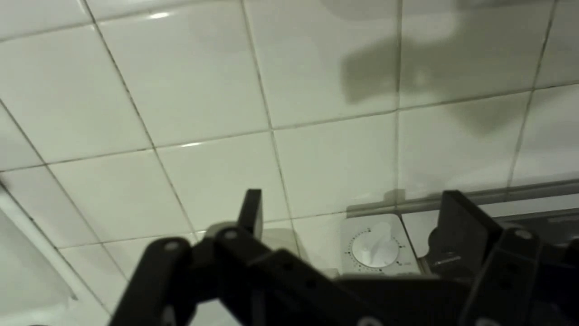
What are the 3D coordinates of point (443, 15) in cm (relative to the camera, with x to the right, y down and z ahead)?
(11.3, -11.0, 24.6)

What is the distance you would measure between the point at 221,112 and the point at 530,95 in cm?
26.5

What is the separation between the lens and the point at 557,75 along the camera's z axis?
10.76 inches

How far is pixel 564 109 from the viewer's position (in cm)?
29.1

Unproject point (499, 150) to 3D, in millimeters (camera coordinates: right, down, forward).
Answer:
(196, -13, 314)

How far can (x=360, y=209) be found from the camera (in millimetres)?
357

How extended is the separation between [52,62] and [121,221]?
175mm

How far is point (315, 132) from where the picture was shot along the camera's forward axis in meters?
0.301

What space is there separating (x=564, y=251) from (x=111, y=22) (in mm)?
296

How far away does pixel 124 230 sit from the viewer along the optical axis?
0.371 metres

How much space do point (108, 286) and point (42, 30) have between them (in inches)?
12.58

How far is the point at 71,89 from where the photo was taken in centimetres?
27.7

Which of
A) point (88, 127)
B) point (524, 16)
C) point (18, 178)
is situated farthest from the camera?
point (18, 178)

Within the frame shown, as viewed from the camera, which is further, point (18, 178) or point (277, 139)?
point (18, 178)

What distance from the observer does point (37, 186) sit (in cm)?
33.5

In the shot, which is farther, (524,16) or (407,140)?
(407,140)

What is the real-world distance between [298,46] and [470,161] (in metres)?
0.199

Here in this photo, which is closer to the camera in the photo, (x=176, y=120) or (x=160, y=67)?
(x=160, y=67)

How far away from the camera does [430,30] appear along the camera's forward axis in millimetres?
252

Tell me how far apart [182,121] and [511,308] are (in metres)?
0.273

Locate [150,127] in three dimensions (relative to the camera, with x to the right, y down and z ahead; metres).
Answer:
(-0.126, -0.033, 0.297)

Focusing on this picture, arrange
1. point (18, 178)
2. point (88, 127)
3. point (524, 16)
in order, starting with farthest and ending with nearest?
1. point (18, 178)
2. point (88, 127)
3. point (524, 16)

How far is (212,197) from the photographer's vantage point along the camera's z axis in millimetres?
345
